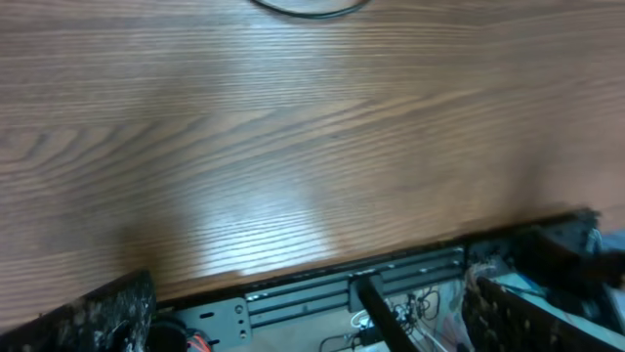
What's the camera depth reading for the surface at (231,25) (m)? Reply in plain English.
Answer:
It's 0.294 meters away.
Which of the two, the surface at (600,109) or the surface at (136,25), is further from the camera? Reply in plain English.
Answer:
That's the surface at (600,109).
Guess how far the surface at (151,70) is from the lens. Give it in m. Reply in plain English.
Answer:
I'd say 0.288 meters.
